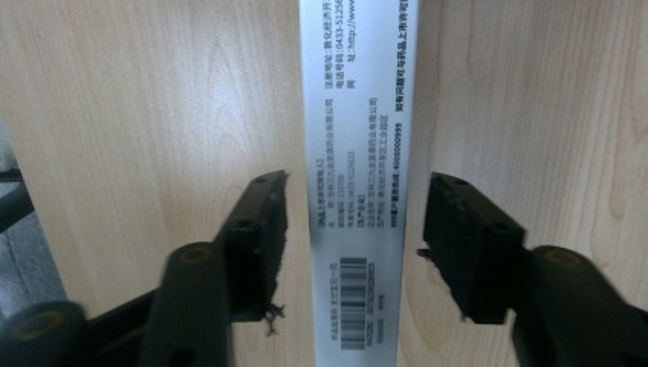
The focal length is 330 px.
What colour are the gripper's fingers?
The gripper's fingers are black.
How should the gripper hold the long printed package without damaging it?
Close the jaws gently on its two long sides so that it doesn't get crushed.
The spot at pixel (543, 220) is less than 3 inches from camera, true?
No.
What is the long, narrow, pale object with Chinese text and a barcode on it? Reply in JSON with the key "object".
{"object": "medicine box"}
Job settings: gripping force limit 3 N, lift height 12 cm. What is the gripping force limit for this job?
The gripping force limit is 3 N.
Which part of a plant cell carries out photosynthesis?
The chloroplast
